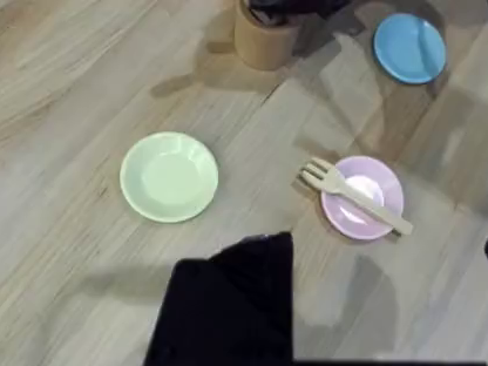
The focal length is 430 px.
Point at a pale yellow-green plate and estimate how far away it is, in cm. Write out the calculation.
Location: (169, 168)
Edges: (120, 177), (217, 177)
Apparent size = 217 − 120 = 97 px
Real size ≈ 7.9 cm
Depth = focal length × real size / apparent size = 430 × 7.9 / 97 = 35.0 cm
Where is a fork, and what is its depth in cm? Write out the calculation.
Location: (323, 176)
Edges: (303, 166), (403, 218)
Apparent size = √((403 − 303)² + (218 − 166)²) = 113 px
Real size ≈ 10.4 cm
Depth = focal length × real size / apparent size = 430 × 10.4 / 113 = 39.6 cm
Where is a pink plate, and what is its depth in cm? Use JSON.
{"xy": [370, 176], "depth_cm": 40.1}
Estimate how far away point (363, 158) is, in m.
0.398
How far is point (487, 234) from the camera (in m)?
0.422
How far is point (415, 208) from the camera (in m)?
0.412
